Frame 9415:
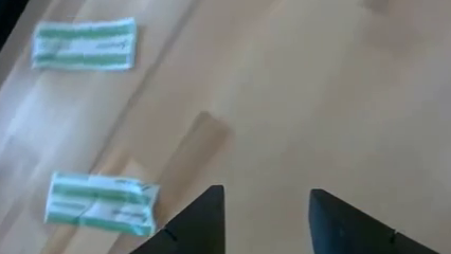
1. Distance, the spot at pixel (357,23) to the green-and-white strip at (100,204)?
Approximately 191 millimeters.
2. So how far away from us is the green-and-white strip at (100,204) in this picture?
Approximately 227 millimeters.
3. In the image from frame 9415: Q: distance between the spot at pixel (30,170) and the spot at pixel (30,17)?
Approximately 122 millimeters.
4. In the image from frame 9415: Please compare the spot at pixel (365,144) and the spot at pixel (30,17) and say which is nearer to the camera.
The spot at pixel (365,144).
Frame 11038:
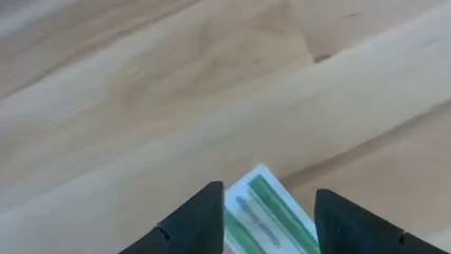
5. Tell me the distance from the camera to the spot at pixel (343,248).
Approximately 81 millimeters.
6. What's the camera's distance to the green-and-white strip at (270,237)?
Approximately 145 millimeters.
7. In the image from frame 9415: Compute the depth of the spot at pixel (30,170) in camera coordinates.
Approximately 256 millimeters.
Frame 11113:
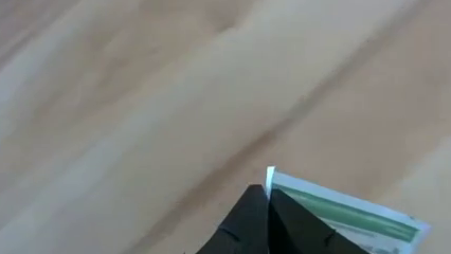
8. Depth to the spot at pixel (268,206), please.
Approximately 90 millimeters.
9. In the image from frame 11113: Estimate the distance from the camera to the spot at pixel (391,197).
Approximately 132 millimeters.
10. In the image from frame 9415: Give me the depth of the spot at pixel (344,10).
Approximately 185 millimeters.
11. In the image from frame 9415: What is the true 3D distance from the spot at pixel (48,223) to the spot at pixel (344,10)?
Approximately 237 millimeters.
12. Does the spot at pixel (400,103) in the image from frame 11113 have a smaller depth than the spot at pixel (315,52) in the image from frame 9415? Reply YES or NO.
YES.
